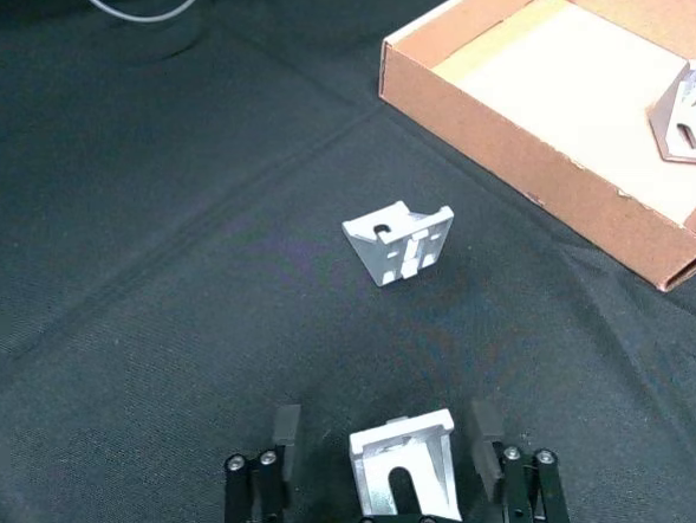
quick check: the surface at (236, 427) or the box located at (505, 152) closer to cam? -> The surface at (236, 427).
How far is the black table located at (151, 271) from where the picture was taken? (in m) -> The camera is 0.228 meters from the black table located at (151, 271).
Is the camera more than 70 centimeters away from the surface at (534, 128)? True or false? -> False.
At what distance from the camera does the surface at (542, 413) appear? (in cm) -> Maybe 19.9 centimeters.
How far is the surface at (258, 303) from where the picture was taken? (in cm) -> I'd estimate 22.2 centimeters.
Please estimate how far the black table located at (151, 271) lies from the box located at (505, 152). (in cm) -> 19.4 centimeters
